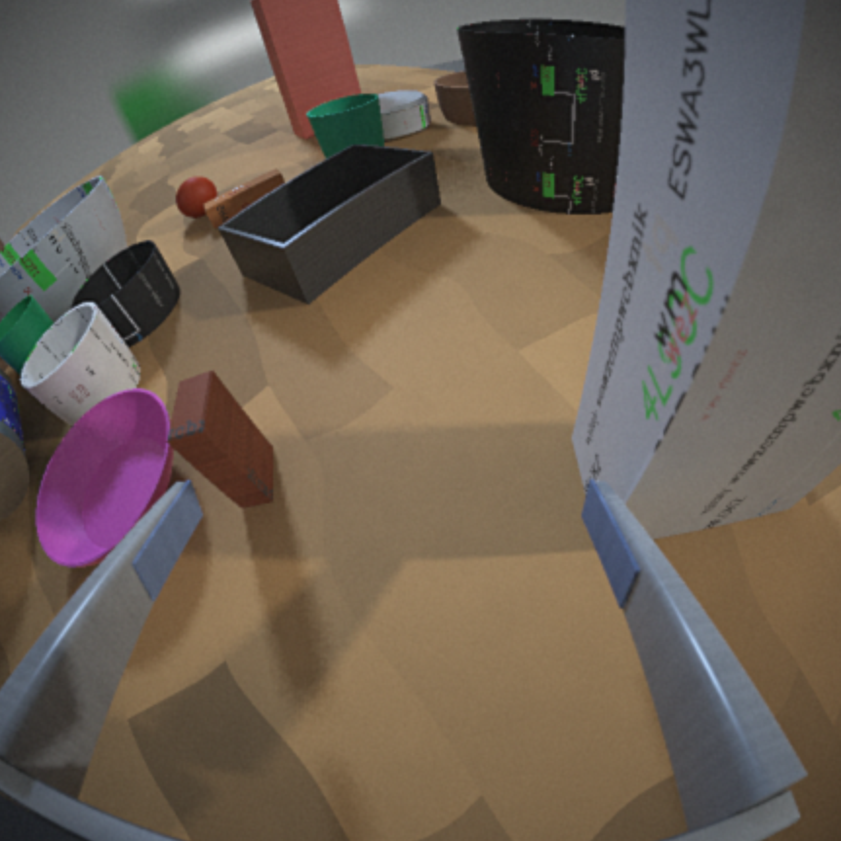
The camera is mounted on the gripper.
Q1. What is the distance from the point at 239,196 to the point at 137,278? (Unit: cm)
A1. 13

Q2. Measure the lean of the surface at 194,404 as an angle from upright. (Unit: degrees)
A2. 89

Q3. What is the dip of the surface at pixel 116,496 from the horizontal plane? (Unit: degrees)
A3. 0

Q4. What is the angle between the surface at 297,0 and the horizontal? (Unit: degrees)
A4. 90

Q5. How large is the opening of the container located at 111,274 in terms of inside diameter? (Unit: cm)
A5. 7

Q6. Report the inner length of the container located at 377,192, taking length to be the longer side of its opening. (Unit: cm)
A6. 11

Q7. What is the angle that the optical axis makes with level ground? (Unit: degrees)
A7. 54

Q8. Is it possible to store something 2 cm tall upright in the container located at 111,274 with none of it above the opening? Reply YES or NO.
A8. YES

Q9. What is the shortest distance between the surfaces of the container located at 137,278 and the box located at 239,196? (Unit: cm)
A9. 7

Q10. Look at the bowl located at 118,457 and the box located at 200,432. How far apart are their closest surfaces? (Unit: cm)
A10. 2

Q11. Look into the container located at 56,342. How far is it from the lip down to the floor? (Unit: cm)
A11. 4

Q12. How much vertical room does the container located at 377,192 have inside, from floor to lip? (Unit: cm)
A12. 4

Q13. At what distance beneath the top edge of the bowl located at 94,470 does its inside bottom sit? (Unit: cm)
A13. 2

